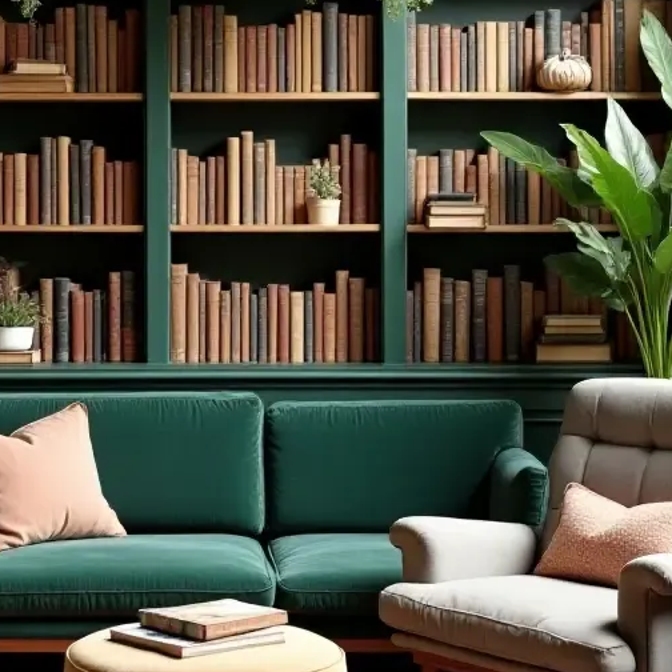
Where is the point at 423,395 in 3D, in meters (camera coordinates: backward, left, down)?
(-5.23, -0.28, 0.19)

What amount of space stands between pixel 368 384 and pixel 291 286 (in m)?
0.54

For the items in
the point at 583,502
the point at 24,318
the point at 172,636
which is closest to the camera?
the point at 172,636

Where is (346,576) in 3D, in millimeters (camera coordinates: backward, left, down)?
(-4462, -25, 660)

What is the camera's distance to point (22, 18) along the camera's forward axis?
5304 millimetres

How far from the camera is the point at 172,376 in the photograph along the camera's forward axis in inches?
203

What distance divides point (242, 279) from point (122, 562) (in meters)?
1.42

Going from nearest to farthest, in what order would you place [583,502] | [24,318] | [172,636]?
[172,636]
[583,502]
[24,318]

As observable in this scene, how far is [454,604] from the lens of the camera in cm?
405

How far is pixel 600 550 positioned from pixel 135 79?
221 cm

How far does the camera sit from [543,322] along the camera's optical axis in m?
5.34

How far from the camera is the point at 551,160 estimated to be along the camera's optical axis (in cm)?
492

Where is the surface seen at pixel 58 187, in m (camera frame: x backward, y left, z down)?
(-5.24, 0.92, -0.49)

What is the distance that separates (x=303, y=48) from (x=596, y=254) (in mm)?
1197

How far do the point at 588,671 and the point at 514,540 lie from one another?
2.38 ft

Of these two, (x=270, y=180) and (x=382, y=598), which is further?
(x=270, y=180)

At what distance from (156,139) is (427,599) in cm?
188

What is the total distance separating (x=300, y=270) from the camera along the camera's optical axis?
5554 millimetres

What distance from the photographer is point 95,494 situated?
4.78m

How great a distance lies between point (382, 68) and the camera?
5236 mm

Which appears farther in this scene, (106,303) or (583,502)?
(106,303)

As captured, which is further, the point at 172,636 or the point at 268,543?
the point at 268,543

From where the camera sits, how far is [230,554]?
4535 millimetres
